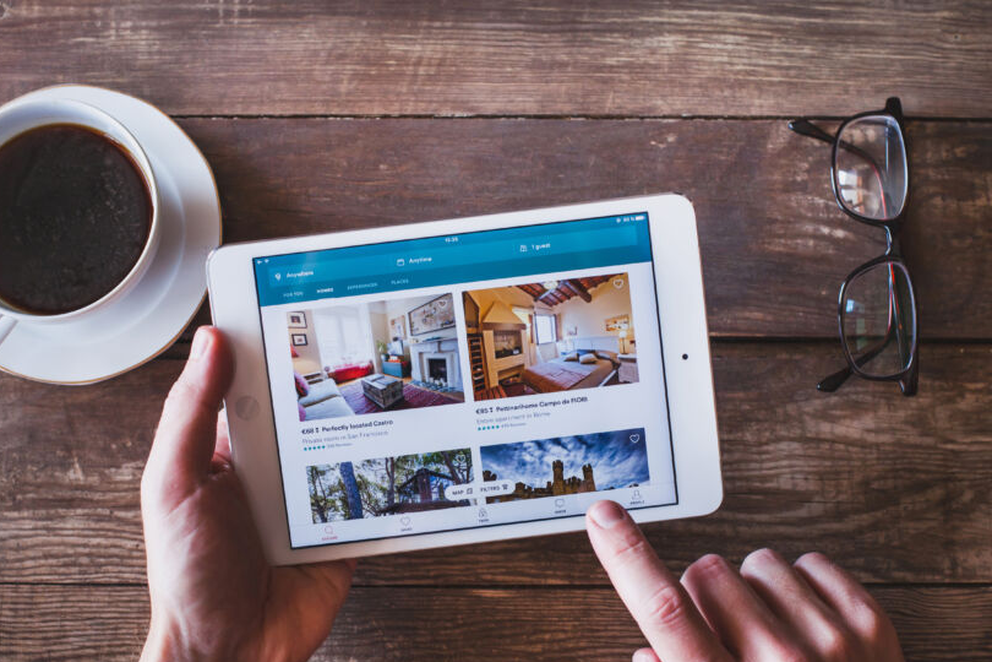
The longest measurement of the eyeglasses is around 13.3 cm.
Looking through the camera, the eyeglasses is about 40.9 cm away.
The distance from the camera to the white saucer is 38.0 cm.
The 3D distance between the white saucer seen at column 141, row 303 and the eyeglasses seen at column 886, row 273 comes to 36.6 cm.
